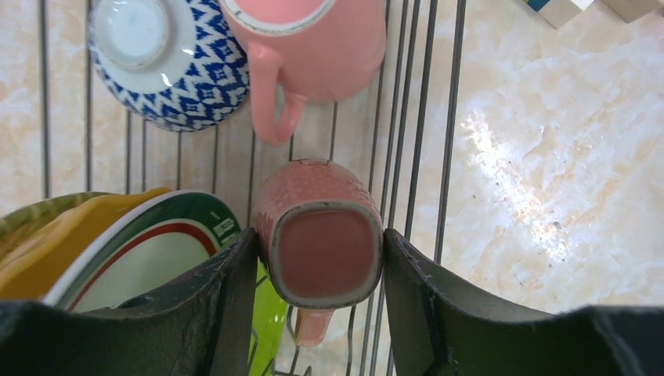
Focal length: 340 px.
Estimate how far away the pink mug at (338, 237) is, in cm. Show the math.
True span: about 4.6 cm
Endpoints: (268, 269), (379, 219)
Apparent span = sqrt((379 - 268)^2 + (269 - 219)^2) = 122 px
Depth = focal length * true span / apparent span = 340 * 4.6 / 122 = 12.8 cm
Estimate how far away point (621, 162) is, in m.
0.241
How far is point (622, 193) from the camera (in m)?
0.243
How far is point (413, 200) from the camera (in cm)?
26.5
